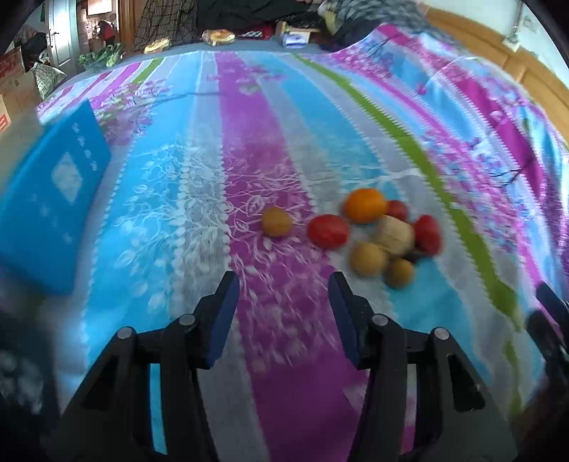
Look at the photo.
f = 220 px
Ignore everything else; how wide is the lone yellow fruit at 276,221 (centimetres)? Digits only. 2.5
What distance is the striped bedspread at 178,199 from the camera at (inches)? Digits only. 6.6
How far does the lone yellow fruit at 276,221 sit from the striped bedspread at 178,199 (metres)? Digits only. 0.086
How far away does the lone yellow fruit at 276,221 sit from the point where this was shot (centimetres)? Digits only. 16.0
